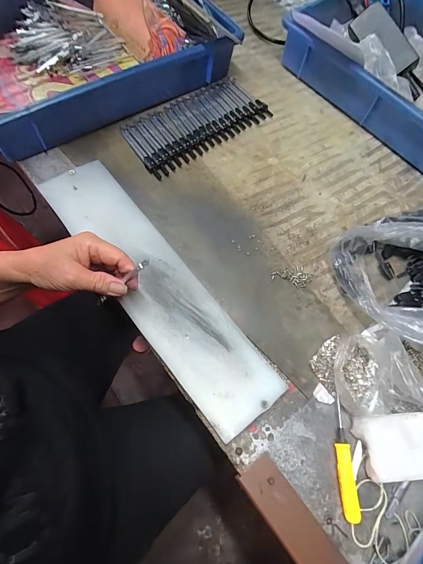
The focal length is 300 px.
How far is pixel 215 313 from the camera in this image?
0.364 metres

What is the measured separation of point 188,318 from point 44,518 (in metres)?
0.212

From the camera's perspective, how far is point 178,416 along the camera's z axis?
17.62 inches

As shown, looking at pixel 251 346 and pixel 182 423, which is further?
pixel 182 423

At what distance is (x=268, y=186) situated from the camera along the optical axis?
0.460m

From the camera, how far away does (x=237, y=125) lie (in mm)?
492

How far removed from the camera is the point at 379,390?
1.126 ft

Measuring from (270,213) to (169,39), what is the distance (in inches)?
12.01

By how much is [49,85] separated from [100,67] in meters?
0.084

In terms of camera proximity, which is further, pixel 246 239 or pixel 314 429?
pixel 246 239

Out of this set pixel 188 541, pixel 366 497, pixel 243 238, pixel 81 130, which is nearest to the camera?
pixel 366 497

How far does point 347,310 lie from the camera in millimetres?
391

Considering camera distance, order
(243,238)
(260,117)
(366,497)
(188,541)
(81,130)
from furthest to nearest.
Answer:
(188,541), (260,117), (81,130), (243,238), (366,497)

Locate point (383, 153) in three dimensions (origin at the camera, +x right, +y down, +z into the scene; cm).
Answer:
(29.2, -21.8, 50.5)

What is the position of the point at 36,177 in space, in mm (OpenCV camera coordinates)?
(-239, -142, 407)

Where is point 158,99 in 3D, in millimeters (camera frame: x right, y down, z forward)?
(-82, -284, 464)

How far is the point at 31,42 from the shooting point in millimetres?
459

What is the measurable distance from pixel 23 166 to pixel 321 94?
0.509 metres

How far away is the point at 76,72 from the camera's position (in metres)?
0.473

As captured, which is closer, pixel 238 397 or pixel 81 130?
pixel 238 397

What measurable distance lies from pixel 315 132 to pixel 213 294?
1.141ft

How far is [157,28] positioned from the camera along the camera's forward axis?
0.449m

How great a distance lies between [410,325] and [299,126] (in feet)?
1.197
